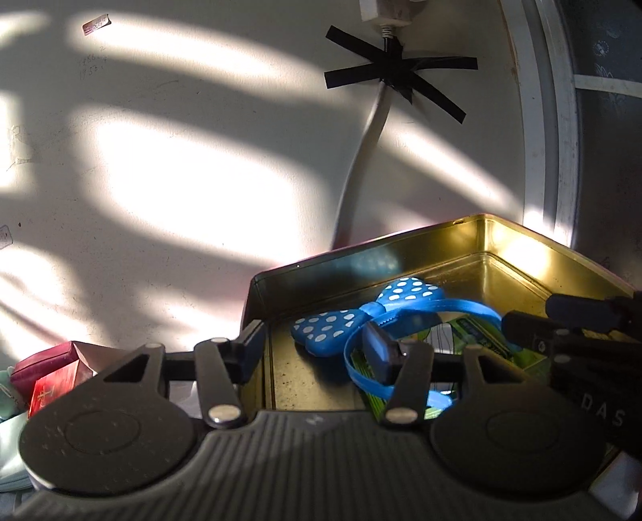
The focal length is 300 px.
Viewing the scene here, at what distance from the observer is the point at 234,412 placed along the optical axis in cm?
6.1

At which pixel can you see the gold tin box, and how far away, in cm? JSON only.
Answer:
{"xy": [361, 256], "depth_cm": 33.4}

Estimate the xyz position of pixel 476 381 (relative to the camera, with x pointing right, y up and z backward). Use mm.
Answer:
(45, -34, -68)

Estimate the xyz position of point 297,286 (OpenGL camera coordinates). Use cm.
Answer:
(-1.7, -3.2, -33.4)

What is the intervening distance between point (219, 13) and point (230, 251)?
253 millimetres

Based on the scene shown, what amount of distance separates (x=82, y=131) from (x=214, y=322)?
26.1cm

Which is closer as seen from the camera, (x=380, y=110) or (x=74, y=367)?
(x=74, y=367)

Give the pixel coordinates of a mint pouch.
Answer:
(8,441)

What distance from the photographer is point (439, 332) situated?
9.19 inches

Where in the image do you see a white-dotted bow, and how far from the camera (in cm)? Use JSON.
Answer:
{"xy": [370, 313], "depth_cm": 27.9}

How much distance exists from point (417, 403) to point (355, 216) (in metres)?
0.286

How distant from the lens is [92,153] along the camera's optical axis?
0.734 feet

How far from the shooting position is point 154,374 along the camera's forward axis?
7.3 cm

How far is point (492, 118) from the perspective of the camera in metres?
0.345

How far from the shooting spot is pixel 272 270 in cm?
32.2

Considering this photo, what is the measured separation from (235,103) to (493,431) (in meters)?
0.299

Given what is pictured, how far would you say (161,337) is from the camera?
1.047 feet

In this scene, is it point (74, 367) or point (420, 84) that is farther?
point (420, 84)

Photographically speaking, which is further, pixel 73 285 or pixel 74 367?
pixel 73 285

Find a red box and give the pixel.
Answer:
(55, 372)

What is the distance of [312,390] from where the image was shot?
9.36 inches
